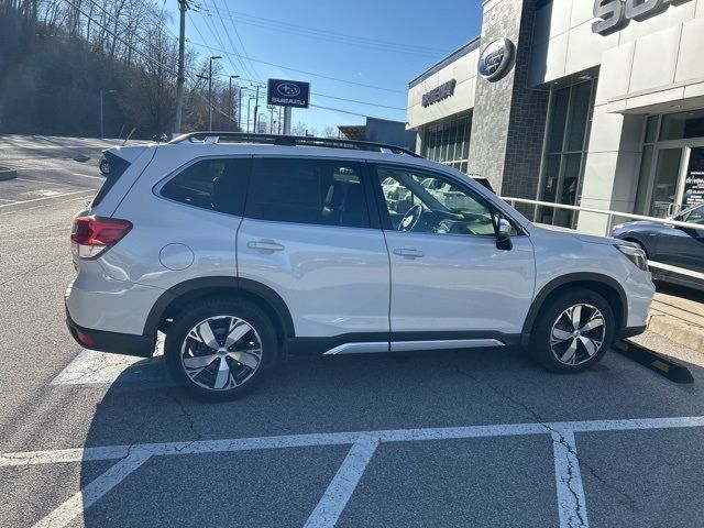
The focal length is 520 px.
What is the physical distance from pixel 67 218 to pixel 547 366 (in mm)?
12696

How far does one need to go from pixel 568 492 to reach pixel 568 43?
13195mm

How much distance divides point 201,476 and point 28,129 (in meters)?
88.4

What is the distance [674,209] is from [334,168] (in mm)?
9508

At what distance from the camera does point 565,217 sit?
46.5 ft

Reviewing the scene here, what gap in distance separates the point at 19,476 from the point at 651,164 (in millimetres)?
12187

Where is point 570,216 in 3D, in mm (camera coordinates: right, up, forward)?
(5882, 1289, 13945)

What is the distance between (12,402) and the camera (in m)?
3.60

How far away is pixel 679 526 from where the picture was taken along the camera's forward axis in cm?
260

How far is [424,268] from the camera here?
387cm

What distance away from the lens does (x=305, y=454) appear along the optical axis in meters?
3.14

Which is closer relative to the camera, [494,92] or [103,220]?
[103,220]

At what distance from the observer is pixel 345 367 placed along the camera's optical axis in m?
4.52

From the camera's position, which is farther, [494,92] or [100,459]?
[494,92]

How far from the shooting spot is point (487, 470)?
3049 millimetres

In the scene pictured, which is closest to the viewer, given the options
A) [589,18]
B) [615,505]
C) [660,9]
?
[615,505]

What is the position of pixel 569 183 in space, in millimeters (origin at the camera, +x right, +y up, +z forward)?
(5931, 2207, 14133)

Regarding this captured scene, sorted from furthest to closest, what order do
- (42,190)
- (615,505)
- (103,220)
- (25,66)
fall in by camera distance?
(25,66) → (42,190) → (103,220) → (615,505)

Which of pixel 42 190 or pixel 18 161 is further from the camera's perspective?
pixel 18 161

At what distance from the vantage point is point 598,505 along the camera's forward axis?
276 cm

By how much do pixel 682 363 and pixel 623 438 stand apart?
6.62 ft

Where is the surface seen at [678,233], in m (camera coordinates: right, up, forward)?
(4.56, 0.42, 7.24)

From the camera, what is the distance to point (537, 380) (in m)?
4.39
